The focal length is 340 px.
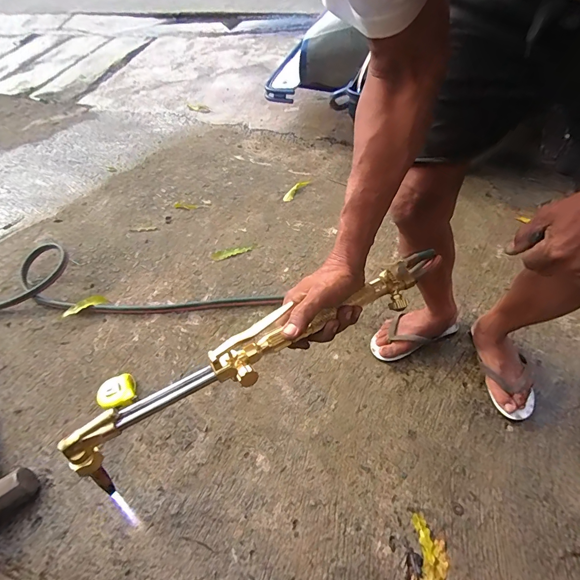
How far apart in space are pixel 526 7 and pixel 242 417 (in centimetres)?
79.0

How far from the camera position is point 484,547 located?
581 mm

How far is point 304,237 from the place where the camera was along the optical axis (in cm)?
116.1

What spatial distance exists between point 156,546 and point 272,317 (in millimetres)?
512

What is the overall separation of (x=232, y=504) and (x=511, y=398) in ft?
1.952

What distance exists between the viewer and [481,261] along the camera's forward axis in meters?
1.043

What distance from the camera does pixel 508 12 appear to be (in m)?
0.377

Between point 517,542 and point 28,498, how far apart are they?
2.883 feet

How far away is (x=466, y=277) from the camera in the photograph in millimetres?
1005

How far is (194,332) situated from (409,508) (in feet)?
2.025

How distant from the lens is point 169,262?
109.1 centimetres

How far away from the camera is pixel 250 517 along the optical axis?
0.623 metres

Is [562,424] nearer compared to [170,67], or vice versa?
[562,424]

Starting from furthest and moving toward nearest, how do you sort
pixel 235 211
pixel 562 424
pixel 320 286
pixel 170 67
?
1. pixel 170 67
2. pixel 235 211
3. pixel 562 424
4. pixel 320 286

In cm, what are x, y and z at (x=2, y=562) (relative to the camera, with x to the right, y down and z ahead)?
(-50.3, 47.6, 60.0)

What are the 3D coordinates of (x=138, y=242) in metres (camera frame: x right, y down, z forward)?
(-0.524, -0.166, 1.155)

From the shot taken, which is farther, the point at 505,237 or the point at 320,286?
the point at 505,237

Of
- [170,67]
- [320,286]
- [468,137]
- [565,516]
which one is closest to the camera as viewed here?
[320,286]

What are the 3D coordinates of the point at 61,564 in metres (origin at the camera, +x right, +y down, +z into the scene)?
(-0.397, 0.476, 0.597)

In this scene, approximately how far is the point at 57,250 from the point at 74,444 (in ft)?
3.234

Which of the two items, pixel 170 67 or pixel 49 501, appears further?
pixel 170 67

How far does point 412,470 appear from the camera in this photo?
671 mm

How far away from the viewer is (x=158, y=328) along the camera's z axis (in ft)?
2.972
